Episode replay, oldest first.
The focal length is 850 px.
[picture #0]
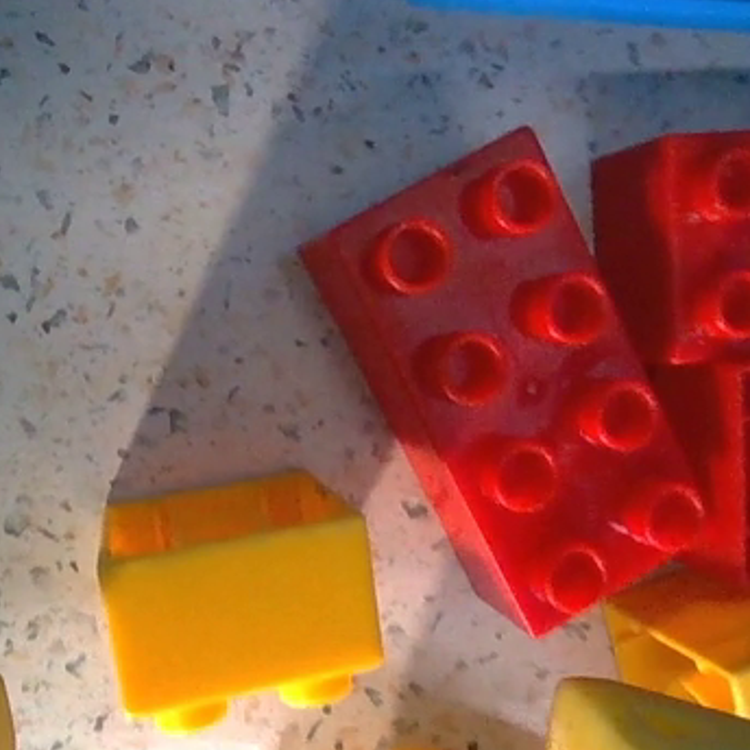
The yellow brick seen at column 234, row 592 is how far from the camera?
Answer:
9.7 centimetres
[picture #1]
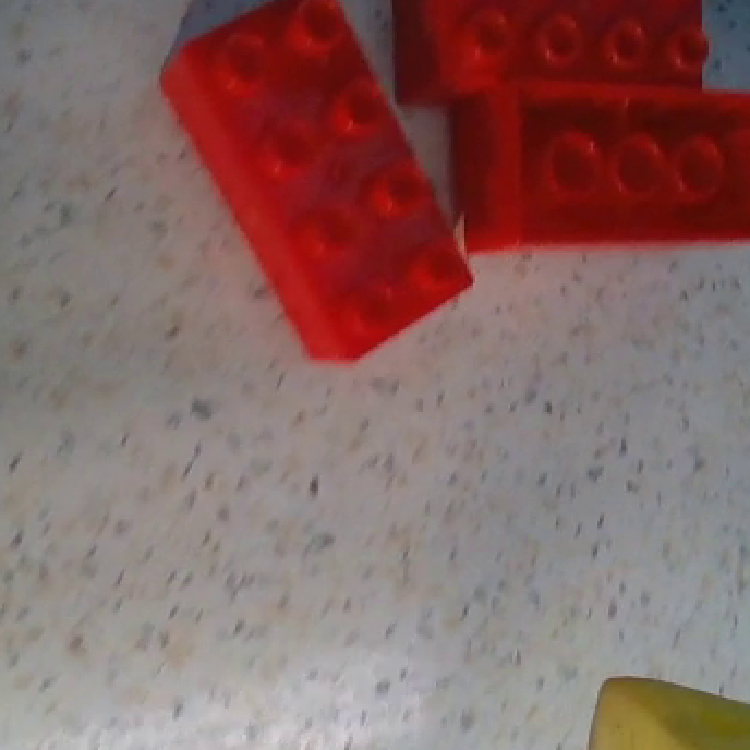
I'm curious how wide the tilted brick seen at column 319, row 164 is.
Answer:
3.5 centimetres
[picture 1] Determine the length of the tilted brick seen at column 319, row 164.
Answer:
6.2 centimetres
